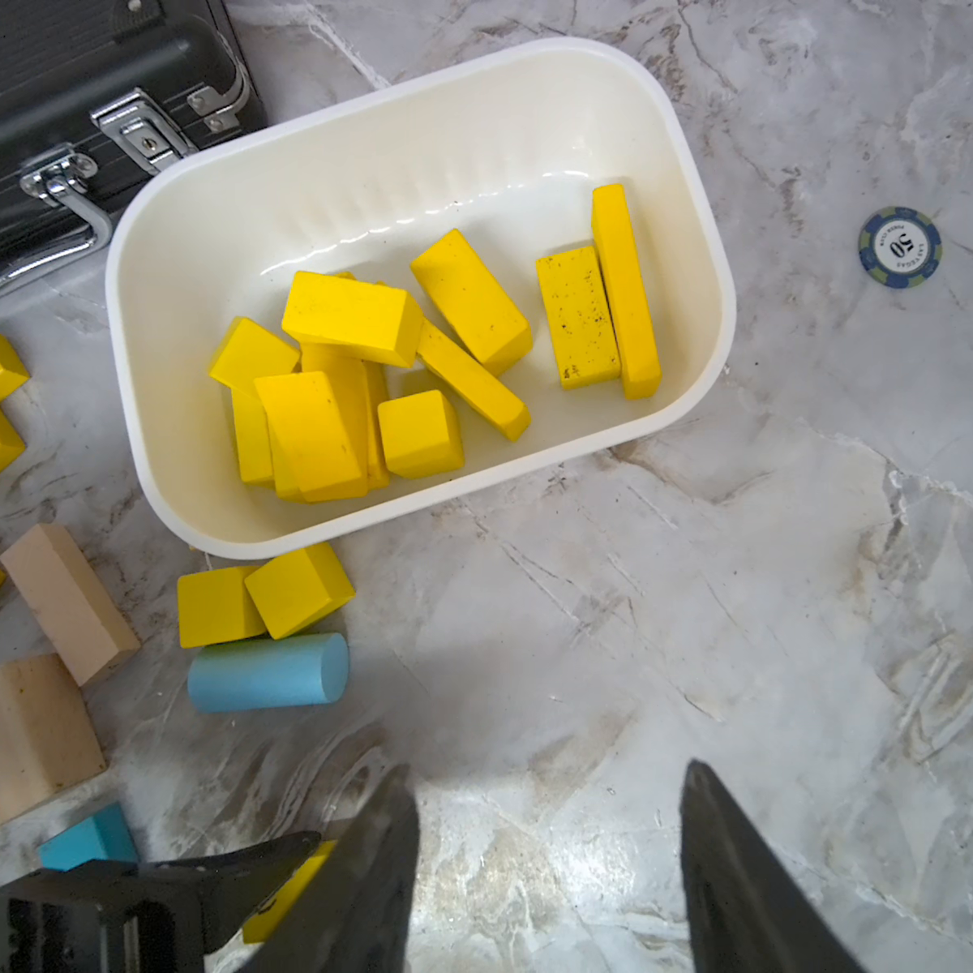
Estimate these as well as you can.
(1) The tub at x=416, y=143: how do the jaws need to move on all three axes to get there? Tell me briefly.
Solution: 0.064 meters to the left, 0.106 meters up and 0.228 meters forward from the fingertips.
